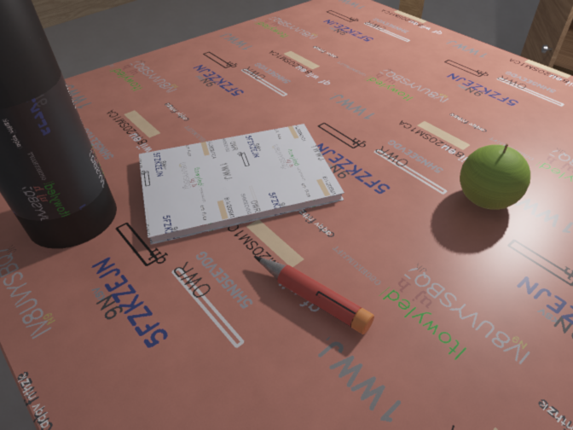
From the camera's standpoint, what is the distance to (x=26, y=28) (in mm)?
334

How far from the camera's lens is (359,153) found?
0.549 metres

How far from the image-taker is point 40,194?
403 mm

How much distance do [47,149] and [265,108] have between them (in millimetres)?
313

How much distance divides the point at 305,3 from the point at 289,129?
46.6 centimetres

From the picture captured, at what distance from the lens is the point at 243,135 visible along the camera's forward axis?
563 mm

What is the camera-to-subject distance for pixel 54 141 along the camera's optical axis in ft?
1.256

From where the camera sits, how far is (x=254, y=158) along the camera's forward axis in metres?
0.529

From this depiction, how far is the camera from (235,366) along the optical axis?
0.357 meters

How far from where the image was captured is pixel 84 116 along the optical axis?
62.3cm

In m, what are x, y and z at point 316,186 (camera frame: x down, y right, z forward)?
(-0.032, 0.034, 0.490)

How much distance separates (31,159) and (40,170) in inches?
0.49

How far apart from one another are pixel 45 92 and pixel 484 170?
398 millimetres

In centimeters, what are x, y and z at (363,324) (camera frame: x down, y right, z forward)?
(9.0, 6.3, 36.0)

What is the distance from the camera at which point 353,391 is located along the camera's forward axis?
0.338m

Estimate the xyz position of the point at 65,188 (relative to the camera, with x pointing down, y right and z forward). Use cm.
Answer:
(-2.3, -19.8, 41.1)
